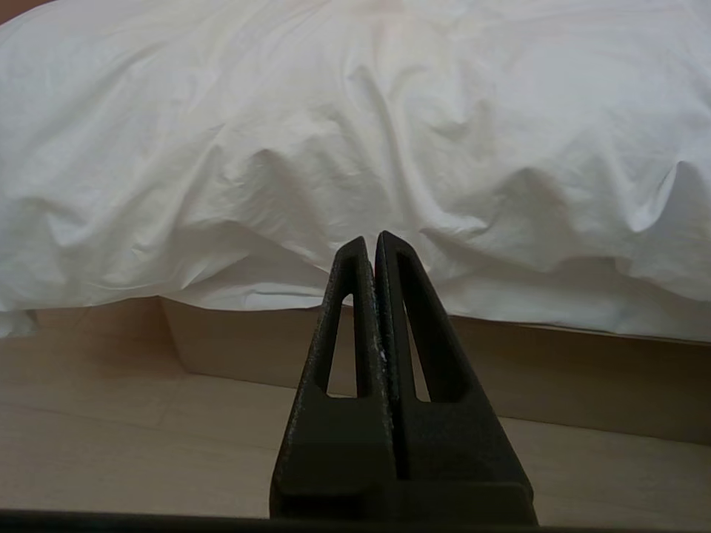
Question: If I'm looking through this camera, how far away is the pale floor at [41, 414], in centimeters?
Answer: roughly 87.0 cm

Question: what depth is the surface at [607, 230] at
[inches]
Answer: roughly 18.1 in

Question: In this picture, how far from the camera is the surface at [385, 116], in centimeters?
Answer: roughly 48.0 cm

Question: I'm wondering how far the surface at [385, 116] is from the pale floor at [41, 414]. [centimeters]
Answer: roughly 84.4 cm

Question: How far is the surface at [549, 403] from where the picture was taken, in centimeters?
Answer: roughly 83.0 cm

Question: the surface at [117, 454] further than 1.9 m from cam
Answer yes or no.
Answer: no

